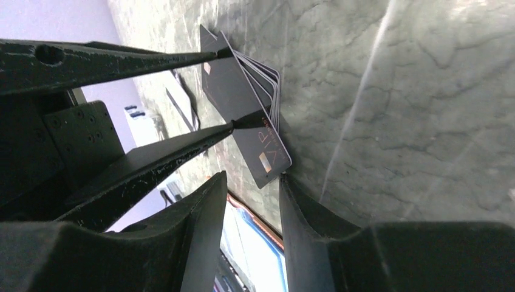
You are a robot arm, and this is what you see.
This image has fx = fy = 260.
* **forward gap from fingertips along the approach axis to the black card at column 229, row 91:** 0.052 metres
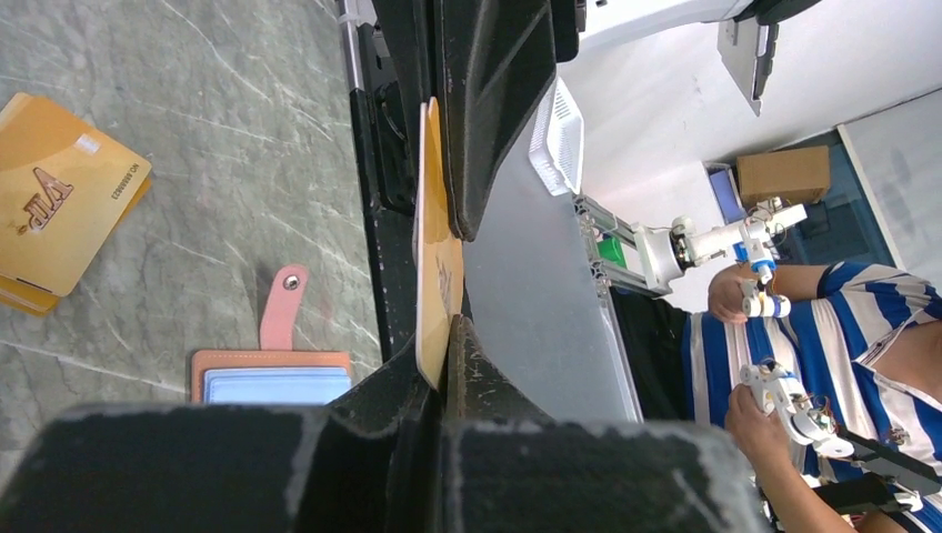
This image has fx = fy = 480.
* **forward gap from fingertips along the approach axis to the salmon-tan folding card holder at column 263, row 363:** 0.053 metres
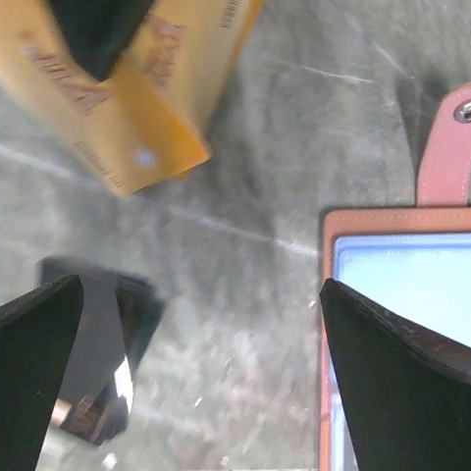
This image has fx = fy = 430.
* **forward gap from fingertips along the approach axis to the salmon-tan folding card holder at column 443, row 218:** 0.042 metres
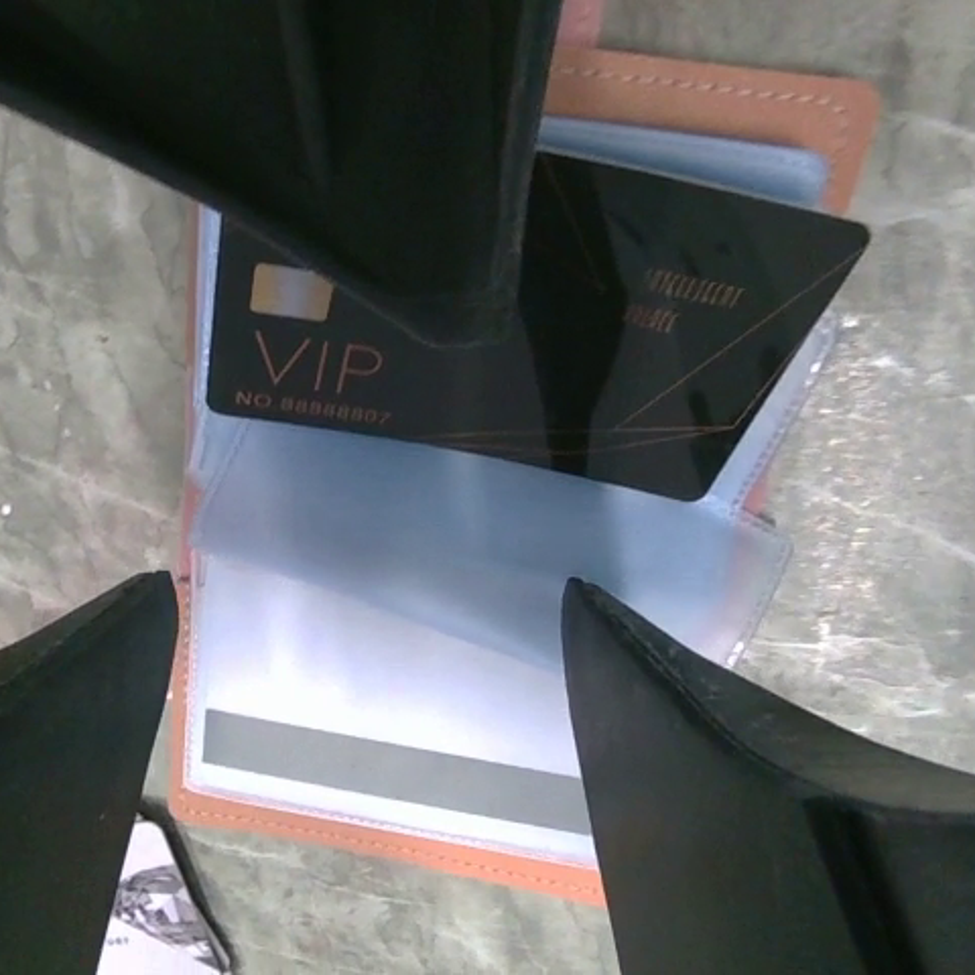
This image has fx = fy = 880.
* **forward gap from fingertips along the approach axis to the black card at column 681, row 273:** 0.022 metres
